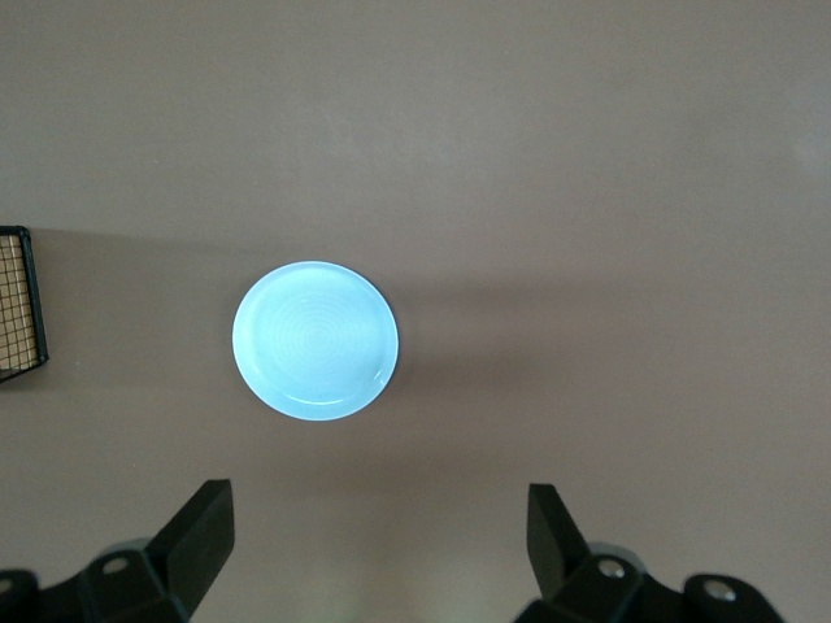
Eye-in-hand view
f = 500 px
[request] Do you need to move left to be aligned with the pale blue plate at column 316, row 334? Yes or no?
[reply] yes
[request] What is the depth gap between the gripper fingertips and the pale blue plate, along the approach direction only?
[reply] 0.413m
